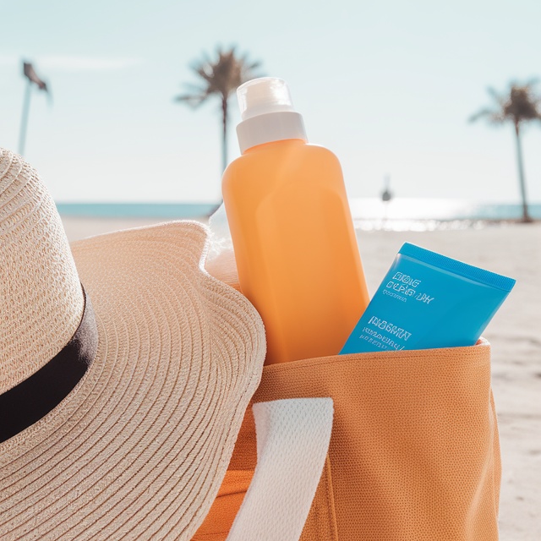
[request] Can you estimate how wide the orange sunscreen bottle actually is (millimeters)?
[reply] The true width of the orange sunscreen bottle is 66 millimeters.
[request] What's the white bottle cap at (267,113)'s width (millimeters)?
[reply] In reality, the white bottle cap at (267,113) is 36 millimeters wide.
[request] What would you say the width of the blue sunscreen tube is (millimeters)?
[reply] To fit around the blue sunscreen tube, the fingers should spread 57 millimeters.
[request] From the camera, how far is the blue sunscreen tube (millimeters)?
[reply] In camera coordinates, the blue sunscreen tube has a depth of 434 millimeters.
